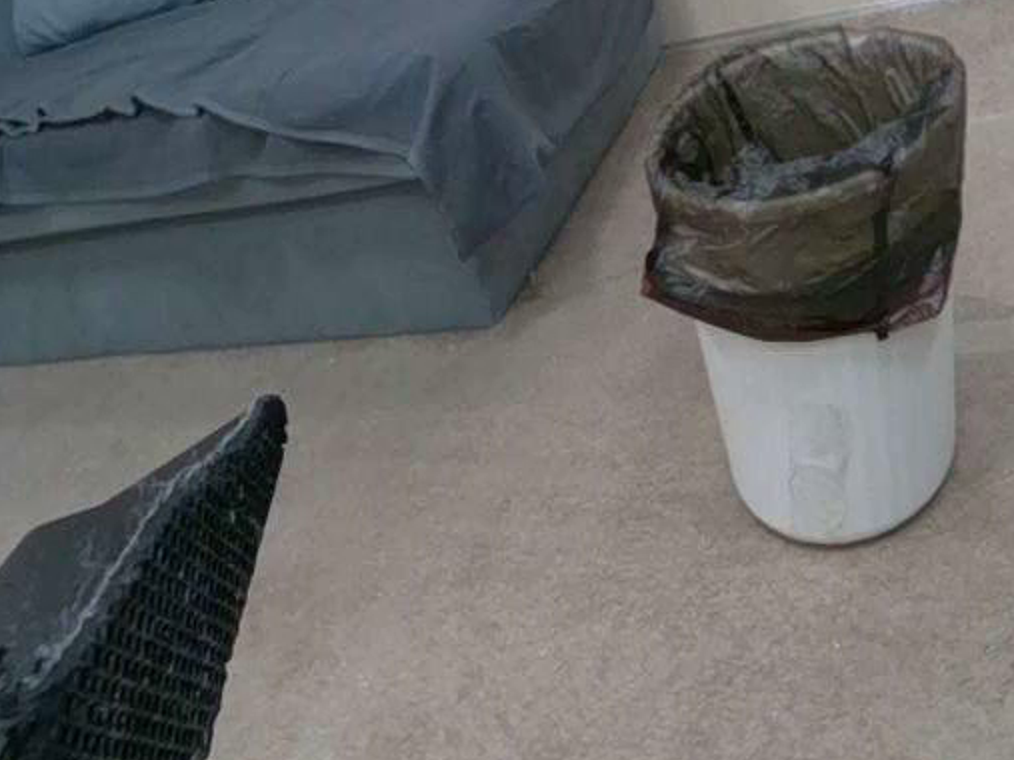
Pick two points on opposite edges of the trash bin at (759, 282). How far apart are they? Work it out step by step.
Real size ≈ 21.7 cm
Opposite edges: (645, 279), (949, 289)
Size in pixels = √((949 - 645)² + (289 - 279)²) = 304 px
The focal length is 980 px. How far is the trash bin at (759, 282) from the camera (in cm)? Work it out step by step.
Distance from the camera = focal length × real size / size in pixels = 980 × 21.7 / 304 = 70.0 cm
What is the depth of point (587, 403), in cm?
98.5
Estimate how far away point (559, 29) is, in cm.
126.6
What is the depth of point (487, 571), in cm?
83.8
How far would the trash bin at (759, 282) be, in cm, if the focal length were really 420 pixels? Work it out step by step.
Distance from the camera = focal length × real size / size in pixels = 420 × 21.7 / 304 = 30.0 cm
